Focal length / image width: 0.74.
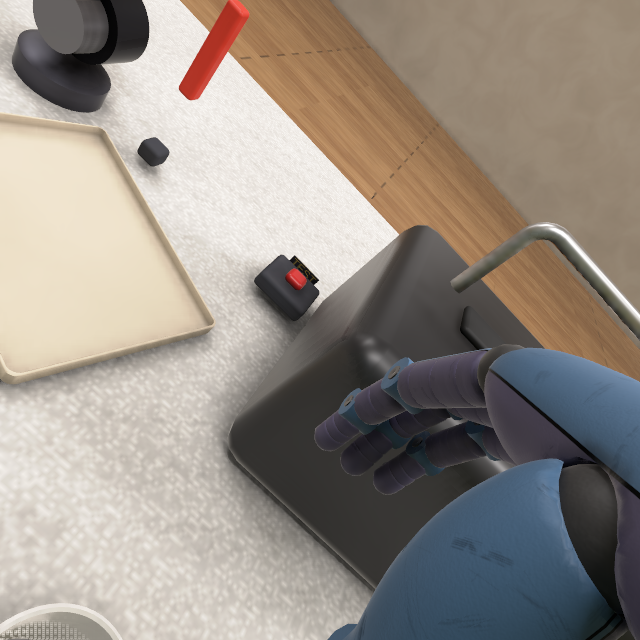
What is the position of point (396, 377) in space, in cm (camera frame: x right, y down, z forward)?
(2.9, 2.2, 18.0)

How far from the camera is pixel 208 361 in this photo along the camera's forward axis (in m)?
0.538

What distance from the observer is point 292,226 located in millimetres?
810

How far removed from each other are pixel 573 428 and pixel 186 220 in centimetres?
61.8

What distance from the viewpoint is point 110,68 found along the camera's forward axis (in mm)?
717

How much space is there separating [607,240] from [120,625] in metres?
6.660

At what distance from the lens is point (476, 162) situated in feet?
19.343

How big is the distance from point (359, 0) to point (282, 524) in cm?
633.3

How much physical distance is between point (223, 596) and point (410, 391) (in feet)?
1.116

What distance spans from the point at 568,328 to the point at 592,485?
5098 millimetres

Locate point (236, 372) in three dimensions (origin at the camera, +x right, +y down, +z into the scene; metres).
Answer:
(-0.096, 0.061, 0.556)

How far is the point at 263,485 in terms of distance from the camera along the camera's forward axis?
0.479m

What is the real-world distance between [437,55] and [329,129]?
299.5 centimetres

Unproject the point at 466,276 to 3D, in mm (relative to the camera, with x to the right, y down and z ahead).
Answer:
(140, -41, 460)

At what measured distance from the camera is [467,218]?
440.3cm

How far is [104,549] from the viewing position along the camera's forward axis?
14.65 inches

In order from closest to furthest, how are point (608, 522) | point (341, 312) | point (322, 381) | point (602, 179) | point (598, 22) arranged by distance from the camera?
point (608, 522)
point (322, 381)
point (341, 312)
point (598, 22)
point (602, 179)

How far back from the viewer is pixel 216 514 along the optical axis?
1.465 feet

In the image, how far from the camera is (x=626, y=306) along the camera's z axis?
1.388ft

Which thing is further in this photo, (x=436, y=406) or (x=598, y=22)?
(x=598, y=22)

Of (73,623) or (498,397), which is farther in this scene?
(73,623)

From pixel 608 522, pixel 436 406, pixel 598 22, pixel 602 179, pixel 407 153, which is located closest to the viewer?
pixel 608 522

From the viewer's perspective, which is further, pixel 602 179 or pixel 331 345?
pixel 602 179
